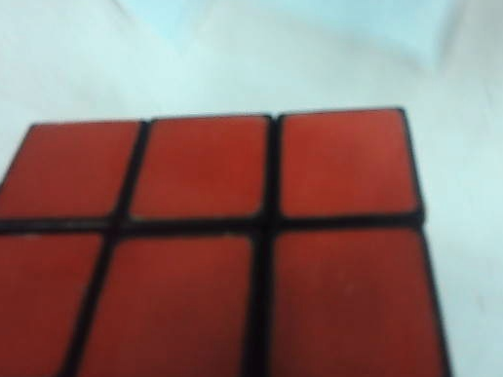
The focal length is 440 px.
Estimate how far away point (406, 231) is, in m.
0.063
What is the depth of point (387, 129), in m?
0.075
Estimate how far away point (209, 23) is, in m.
0.171
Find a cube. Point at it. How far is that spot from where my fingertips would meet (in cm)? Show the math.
Where the fingertips would meet: at (255, 334), depth: about 9.6 cm
Cube: at (204, 251), depth: about 6.2 cm
Forward = object depth - fingertip depth = 6.2 - 9.6 = -3.4 cm
Right of the fingertips: about -0.4 cm
Down from the fingertips: about -2.5 cm
Total distance = sqrt(forward^2 + right^2 + down^2) = sqrt((-3.4)^2 + (-0.4)^2 + (-2.5)^2) = 4.2 cm
